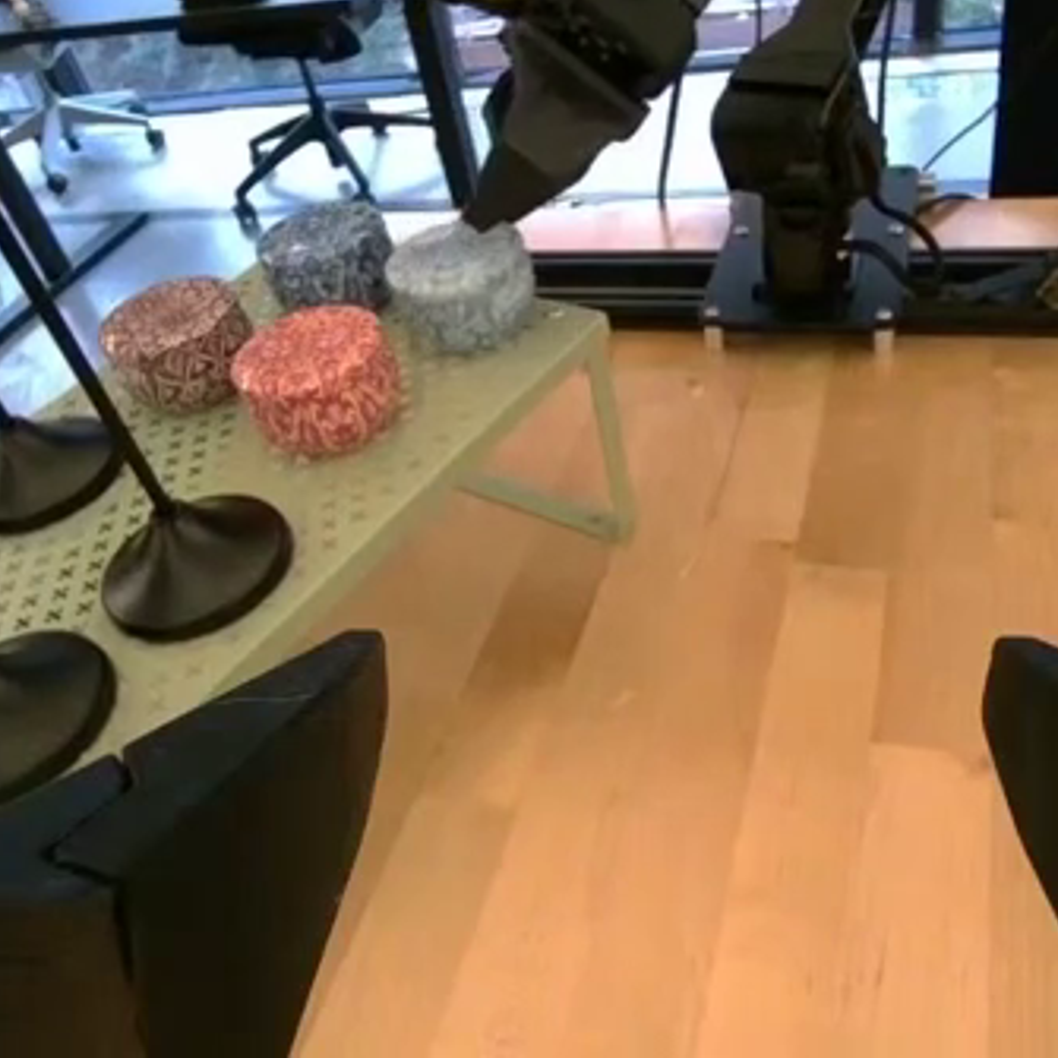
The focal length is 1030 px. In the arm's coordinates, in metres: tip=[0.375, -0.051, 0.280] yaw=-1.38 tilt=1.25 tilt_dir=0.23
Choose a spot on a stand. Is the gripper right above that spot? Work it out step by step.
Stand: at (421, 462)
Spot straight below the gripper: below the picture
Error right in the picture ≈ -0.094 m
Error up in the picture ≈ 0.252 m
Picture right, in the arm's axes = (cos(yaw), sin(yaw)) = (cos(-1.38), sin(-1.38)) = (0.190, -0.982)
Picture up, in the arm's axes = (-sin(yaw), cos(yaw)) = (0.982, 0.190)
Move = error right × picture right + error up × picture up = -0.094 × (0.190, -0.982) + 0.252 × (0.982, 0.190) = (0.230, 0.140) m
Target = tip + move = (0.375, -0.051) + (0.230, 0.140) = (0.605, 0.089) m
Length of the move = √(0.230² + 0.140²) = 0.269 m
Lined up (within 0.02 m)? 0.269 ≥ 0.02, so no
